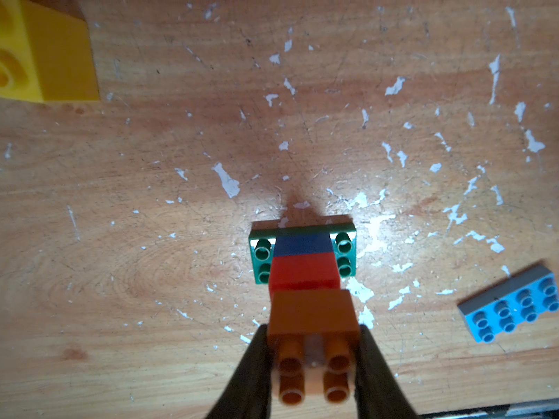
Across and up/down, how far is the red brick at 303,271 from where the TCP is pointing? Reply in plain English.
Answer:
Centering the claw on the red brick at 303,271 means moving it 0.3 cm to the left and 1.3 cm up.
Horizontal and vertical move so the jaws point at the brown brick at 312,311? Reply in plain English.
Answer:
The lateral and vertical move bringing the gripper in line with the brown brick at 312,311 is 0.1 cm to the right and 1.9 cm up.
Is the target, the green plate at 345,250, left or right of where the fingers are? Reply in plain English.
Answer:
To center on the green plate at 345,250, the arm must translate right.
Work out how far the gripper fingertips are from the blue brick at 303,244. Reply in plain English.
Answer:
The blue brick at 303,244 sits 4.3 cm from the gripper's fingertips.
After going 10 cm forward, am I still short of the green plate at 345,250? Answer yes or no.
Answer:
no
With 4.6 cm more along my pointing direction, would I still be short of the red brick at 303,271? Answer yes or no.
Answer:
no
